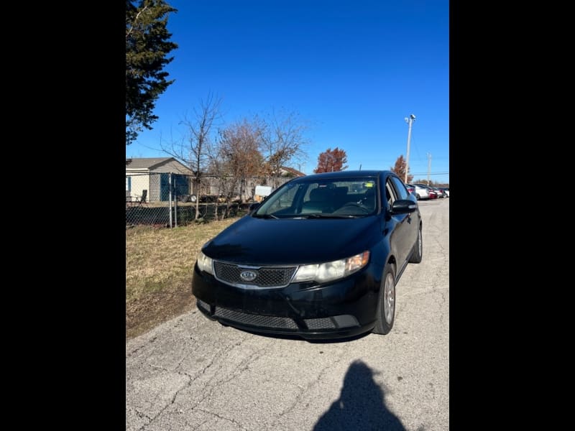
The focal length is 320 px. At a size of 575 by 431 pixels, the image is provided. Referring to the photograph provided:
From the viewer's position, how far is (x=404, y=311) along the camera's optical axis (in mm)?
3465

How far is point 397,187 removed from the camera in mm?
4891

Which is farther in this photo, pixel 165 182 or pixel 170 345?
pixel 165 182

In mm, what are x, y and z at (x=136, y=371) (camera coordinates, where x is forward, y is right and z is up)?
(2484, -1159, -1198)

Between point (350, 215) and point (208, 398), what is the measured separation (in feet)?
7.04

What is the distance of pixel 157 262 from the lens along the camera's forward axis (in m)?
5.57

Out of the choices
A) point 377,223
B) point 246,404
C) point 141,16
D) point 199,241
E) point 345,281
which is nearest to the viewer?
point 246,404

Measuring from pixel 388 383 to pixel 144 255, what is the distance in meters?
5.16

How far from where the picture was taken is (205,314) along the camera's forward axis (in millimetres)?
2879

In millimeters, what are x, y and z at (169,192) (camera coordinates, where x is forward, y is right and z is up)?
(9156, -3319, 660)

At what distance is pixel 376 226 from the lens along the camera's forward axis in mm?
3145

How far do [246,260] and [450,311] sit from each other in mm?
2055

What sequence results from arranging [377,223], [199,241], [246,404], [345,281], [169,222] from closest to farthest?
[246,404] → [345,281] → [377,223] → [199,241] → [169,222]

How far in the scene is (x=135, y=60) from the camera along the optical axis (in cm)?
1149

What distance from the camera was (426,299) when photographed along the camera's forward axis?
380 centimetres

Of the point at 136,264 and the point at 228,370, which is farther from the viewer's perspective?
the point at 136,264

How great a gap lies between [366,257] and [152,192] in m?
21.7

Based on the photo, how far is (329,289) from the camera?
7.89 feet

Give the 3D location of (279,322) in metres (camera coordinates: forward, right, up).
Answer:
(2.47, -0.06, -0.81)

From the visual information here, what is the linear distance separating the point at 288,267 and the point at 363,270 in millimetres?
595

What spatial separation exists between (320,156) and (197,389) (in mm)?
47600

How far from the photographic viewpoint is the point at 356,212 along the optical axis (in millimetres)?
3521

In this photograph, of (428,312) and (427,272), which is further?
(427,272)
